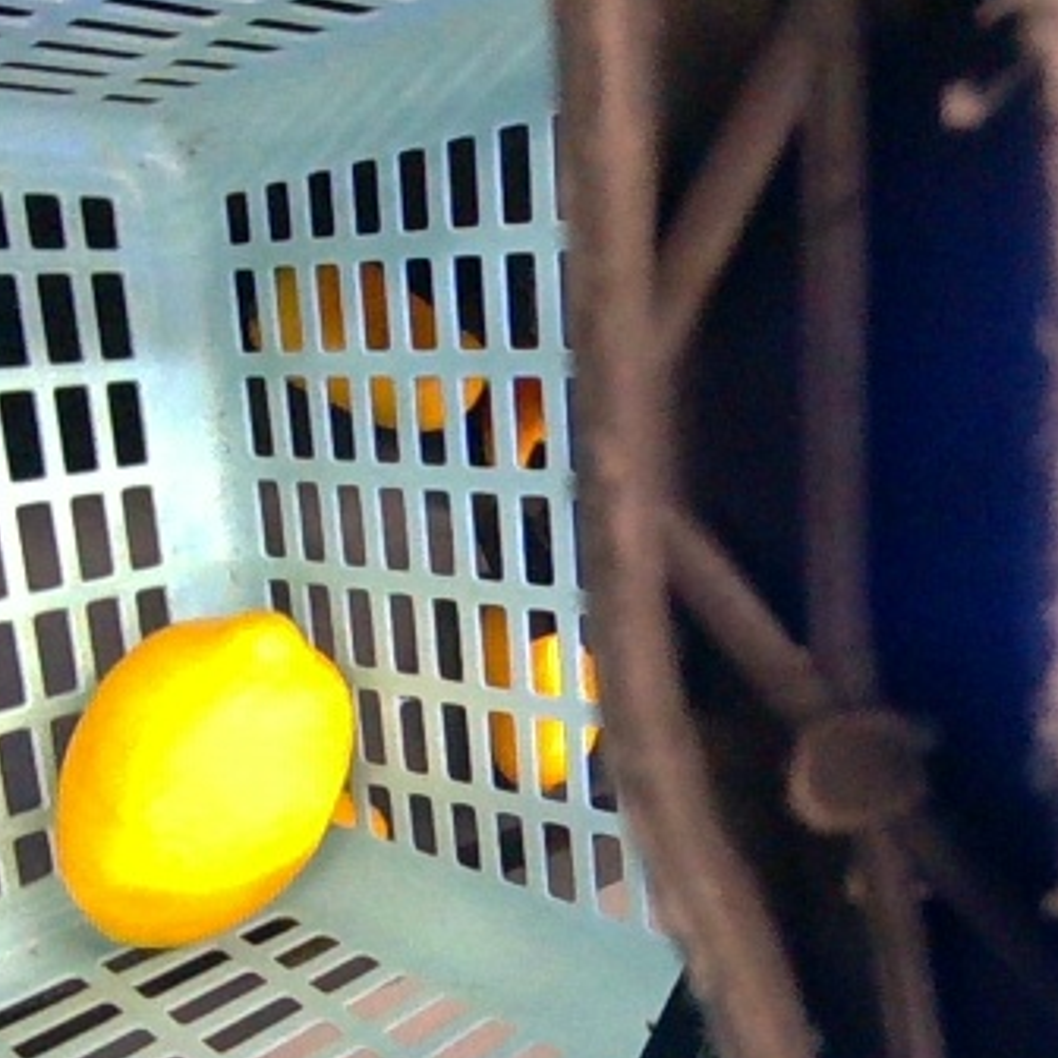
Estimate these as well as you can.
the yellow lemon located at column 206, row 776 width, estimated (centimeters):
8.1
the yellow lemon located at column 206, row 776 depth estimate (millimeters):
297
